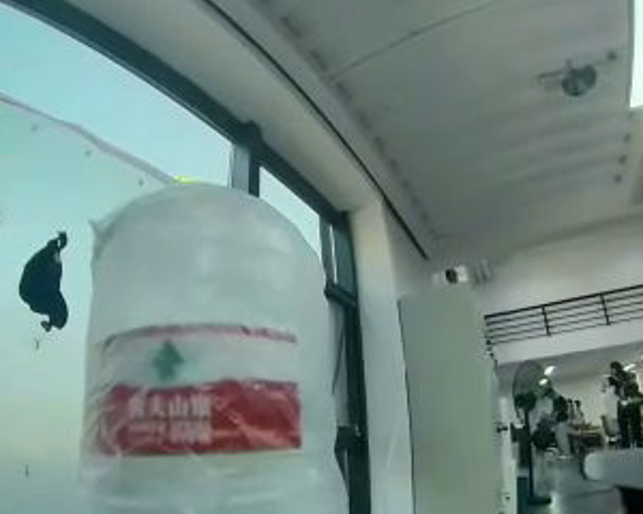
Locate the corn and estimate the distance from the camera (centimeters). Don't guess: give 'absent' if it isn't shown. absent
